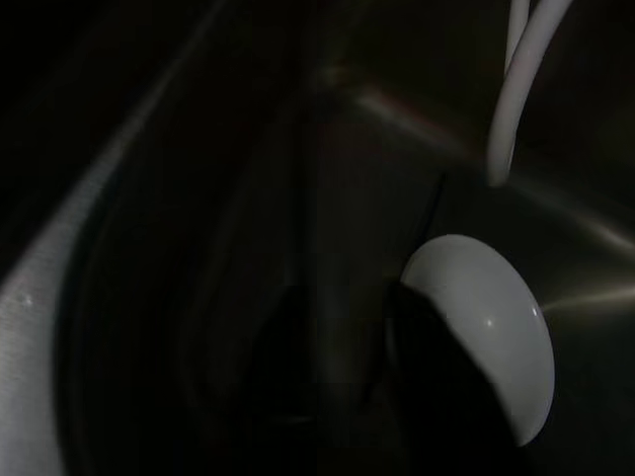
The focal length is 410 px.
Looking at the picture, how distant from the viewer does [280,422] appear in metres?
0.07

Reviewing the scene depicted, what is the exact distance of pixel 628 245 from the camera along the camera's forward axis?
341mm

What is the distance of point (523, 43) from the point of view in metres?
0.14

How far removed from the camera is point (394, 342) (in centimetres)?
8.8

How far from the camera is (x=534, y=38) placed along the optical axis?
0.14 m
